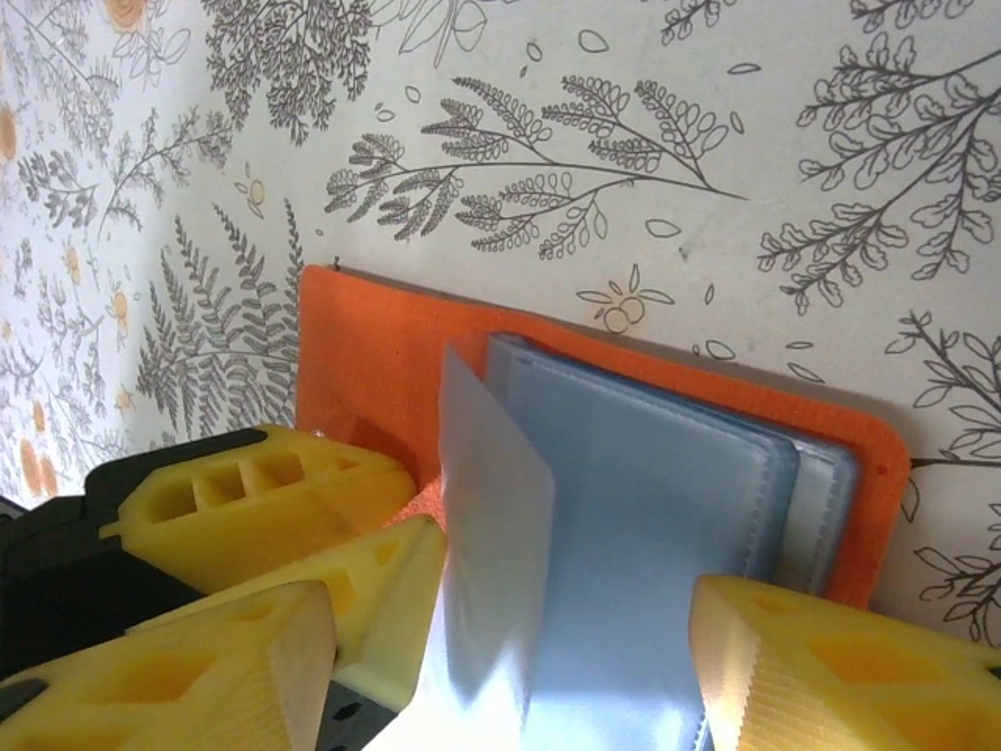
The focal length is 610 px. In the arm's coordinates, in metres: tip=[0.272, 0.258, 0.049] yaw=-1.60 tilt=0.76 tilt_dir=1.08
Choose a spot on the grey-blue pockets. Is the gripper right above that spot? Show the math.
Grey-blue pockets: pixel (657, 517)
Where the gripper would land: (610, 547)
Offset right in the picture ~ 0.010 m
Offset up in the picture ~ 0.009 m
Picture right, in the arm's axes = (cos(yaw), sin(yaw)) = (cos(-1.60), sin(-1.60)) = (-0.029, -1.000)
Picture up, in the arm's axes = (-sin(yaw), cos(yaw)) = (1.000, -0.029)
Move = offset right * picture right + offset up * picture up = 0.010 * (-0.029, -1.000) + 0.009 * (1.000, -0.029) = (0.009, -0.010) m
Target = tip + move = (0.272, 0.258) + (0.009, -0.010) = (0.281, 0.248) m
Distance to move = sqrt(0.009**2 + (-0.010)**2) = 0.013 m
Lined up (within 0.02 m)? 0.013 < 0.02, so yes
